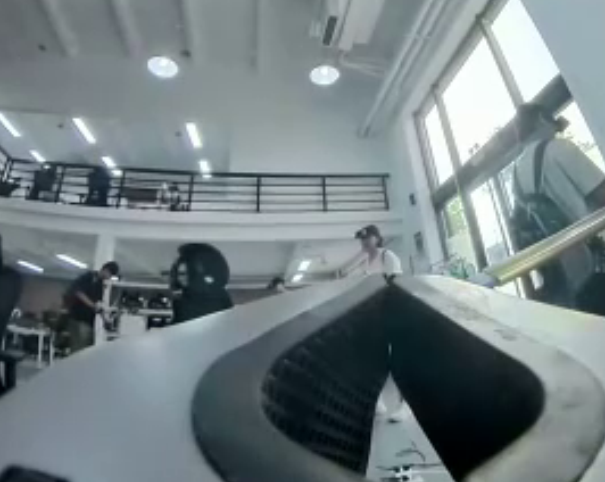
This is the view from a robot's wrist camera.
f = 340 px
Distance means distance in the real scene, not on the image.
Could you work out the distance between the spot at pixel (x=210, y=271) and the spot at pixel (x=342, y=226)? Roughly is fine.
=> ~5.6 m.
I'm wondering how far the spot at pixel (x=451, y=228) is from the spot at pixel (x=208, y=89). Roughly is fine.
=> ~5.5 m.
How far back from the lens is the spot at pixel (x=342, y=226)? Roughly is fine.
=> ~6.7 m.
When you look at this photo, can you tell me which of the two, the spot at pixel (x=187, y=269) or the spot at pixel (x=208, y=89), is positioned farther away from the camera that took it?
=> The spot at pixel (x=208, y=89).
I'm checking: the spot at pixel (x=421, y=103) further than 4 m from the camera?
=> Yes.
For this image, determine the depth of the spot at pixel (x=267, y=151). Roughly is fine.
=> ~6.9 m.
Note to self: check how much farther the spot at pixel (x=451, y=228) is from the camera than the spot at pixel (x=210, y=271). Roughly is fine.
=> ~4.2 m.
